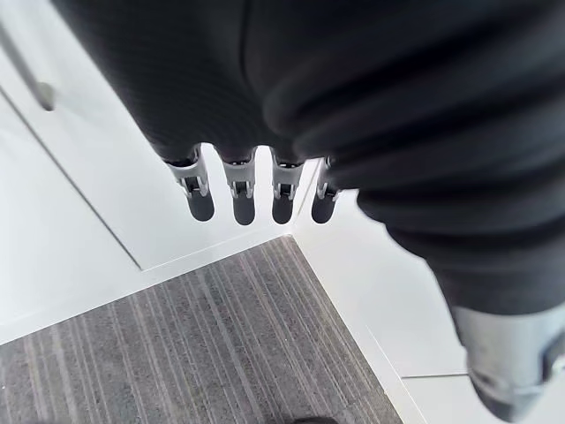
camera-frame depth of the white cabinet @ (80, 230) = 39.3 cm
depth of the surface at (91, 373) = 53.2 cm
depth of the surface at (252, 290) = 66.5 cm
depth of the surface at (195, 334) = 59.7 cm
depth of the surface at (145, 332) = 58.4 cm
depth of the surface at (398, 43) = 4.8 cm
